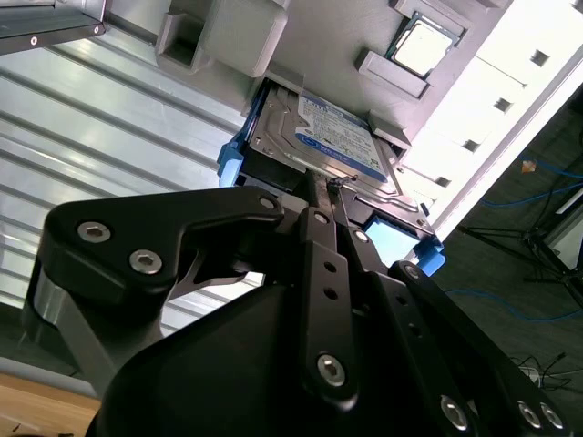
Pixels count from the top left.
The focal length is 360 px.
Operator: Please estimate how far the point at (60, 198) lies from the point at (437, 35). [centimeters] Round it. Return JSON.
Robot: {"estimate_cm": 37}
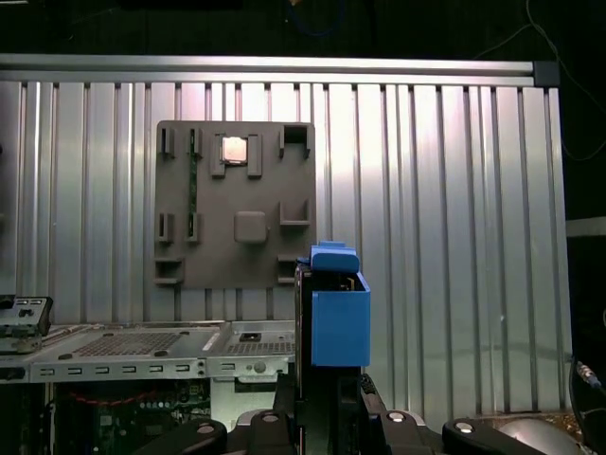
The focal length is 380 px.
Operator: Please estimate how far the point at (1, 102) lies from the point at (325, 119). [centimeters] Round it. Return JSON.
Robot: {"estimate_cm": 42}
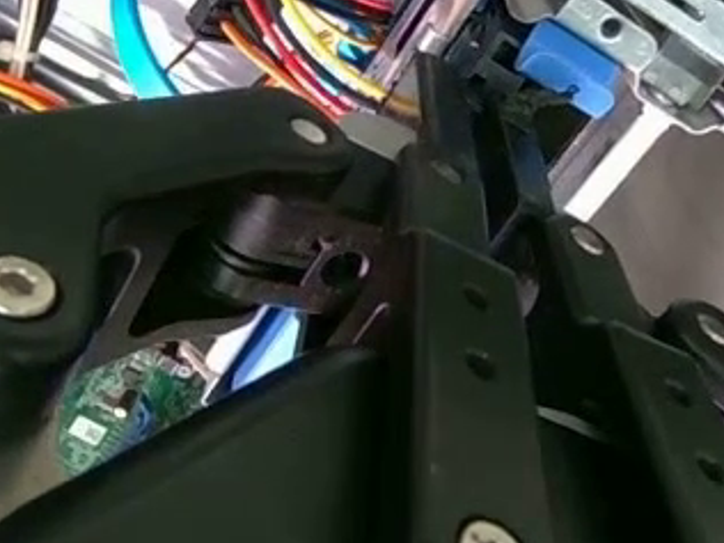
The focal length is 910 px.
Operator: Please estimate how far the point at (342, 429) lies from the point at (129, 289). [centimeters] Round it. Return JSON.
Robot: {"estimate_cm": 3}
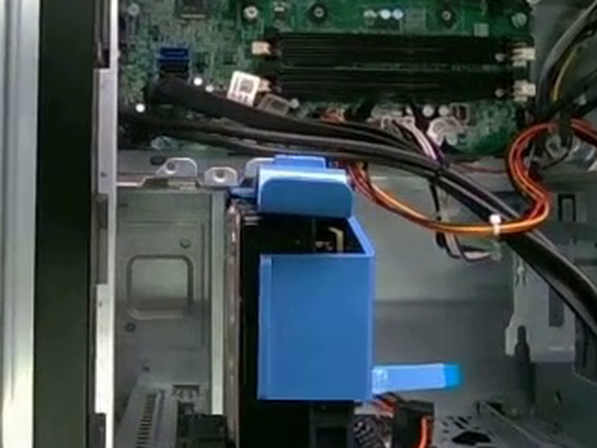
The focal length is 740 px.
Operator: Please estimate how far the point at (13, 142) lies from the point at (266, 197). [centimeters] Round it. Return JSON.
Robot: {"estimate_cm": 33}
